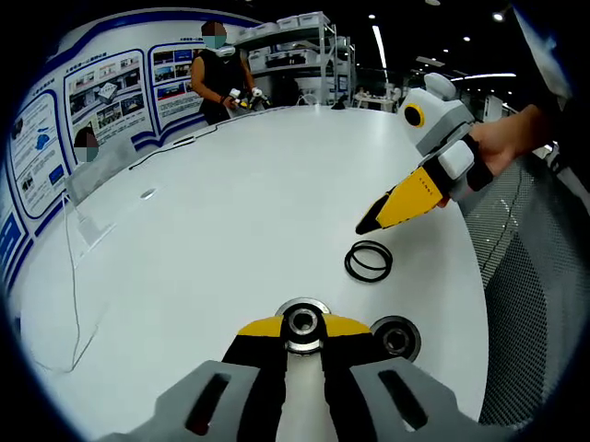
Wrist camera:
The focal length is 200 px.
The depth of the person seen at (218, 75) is 1.008 meters.
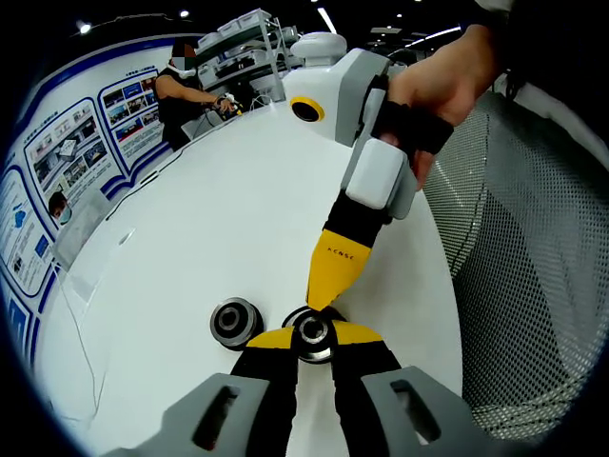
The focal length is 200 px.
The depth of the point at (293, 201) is 0.268 meters.
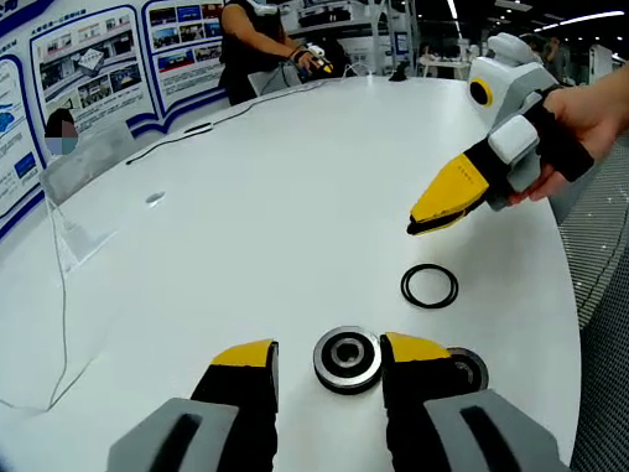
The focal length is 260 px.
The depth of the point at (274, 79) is 1.367 meters.
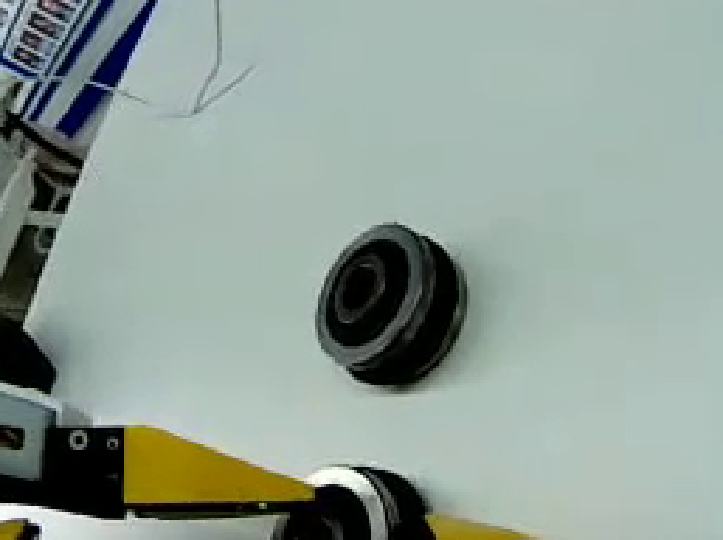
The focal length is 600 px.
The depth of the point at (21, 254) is 1.951 meters.
